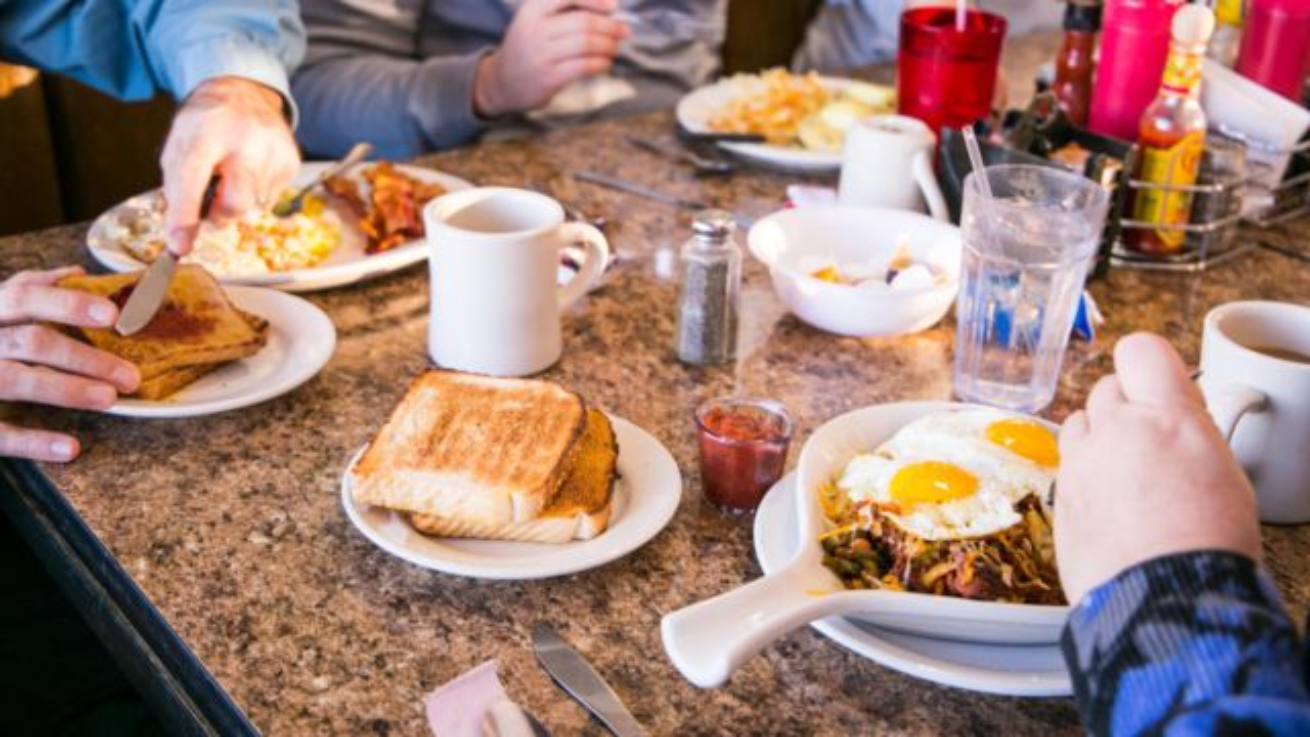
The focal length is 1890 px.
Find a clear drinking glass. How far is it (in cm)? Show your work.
Pixel: (1022, 281)
Opposite edges: (997, 406), (1044, 166)
Size in the image = sqrt((1044 - 997)^2 + (406 - 166)^2) = 245 px
Actual size: about 14.1 cm
Depth = focal length * actual size / size in the image = 1890 * 14.1 / 245 = 108.8 cm
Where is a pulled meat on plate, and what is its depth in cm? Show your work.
Pixel: (946, 559)
Opposite edges: (823, 549), (1055, 566)
Size in the image = sqrt((1055 - 823)^2 + (566 - 549)^2) = 233 px
Actual size: about 10.5 cm
Depth = focal length * actual size / size in the image = 1890 * 10.5 / 233 = 85.2 cm
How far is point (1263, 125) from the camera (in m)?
1.341
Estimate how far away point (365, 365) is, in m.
1.116
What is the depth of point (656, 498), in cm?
93.7
